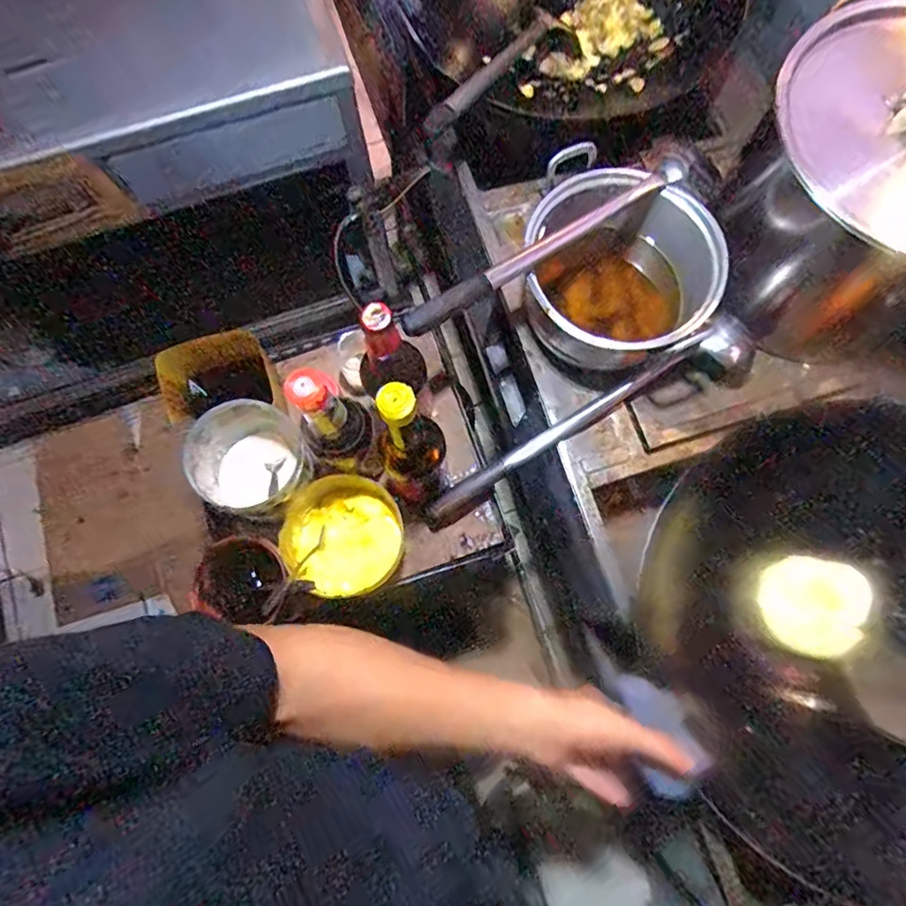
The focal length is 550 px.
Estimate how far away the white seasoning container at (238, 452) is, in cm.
63.3
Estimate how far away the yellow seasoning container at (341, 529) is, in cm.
65.7
